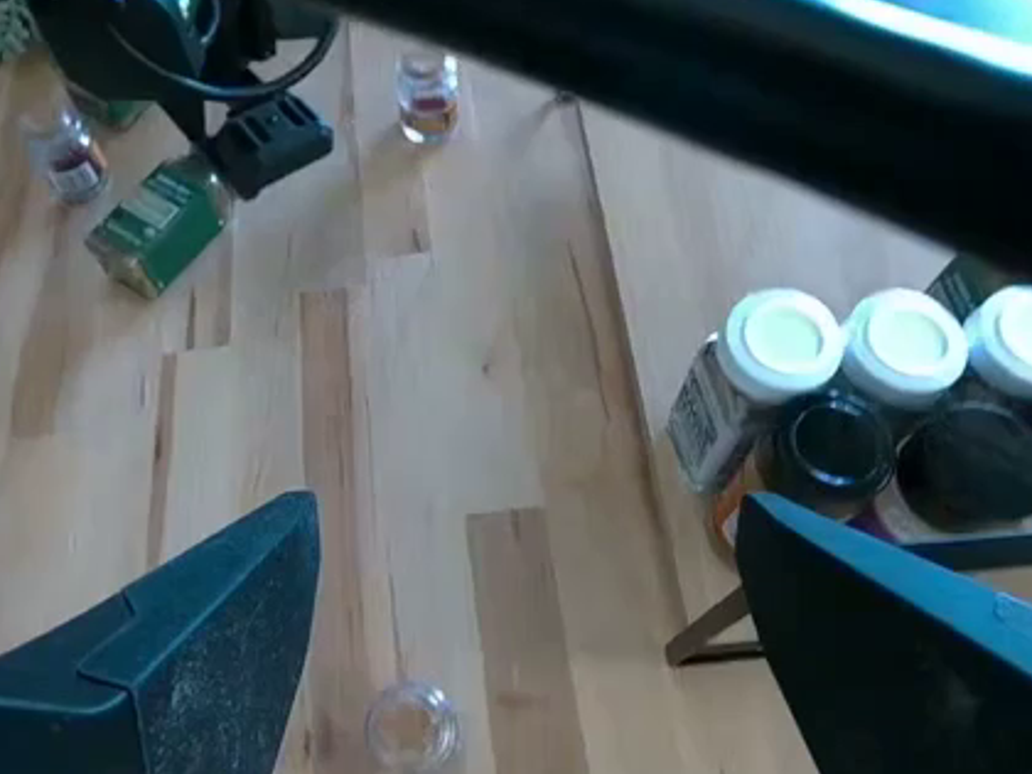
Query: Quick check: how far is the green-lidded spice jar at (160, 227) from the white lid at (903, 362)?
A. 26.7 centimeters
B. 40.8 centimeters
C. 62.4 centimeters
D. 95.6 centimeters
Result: B.
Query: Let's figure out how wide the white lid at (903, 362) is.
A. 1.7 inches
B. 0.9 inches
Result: A.
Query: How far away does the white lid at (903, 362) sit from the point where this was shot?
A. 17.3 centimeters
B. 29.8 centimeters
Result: B.
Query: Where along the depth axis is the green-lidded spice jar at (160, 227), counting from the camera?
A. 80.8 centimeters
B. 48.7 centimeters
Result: B.
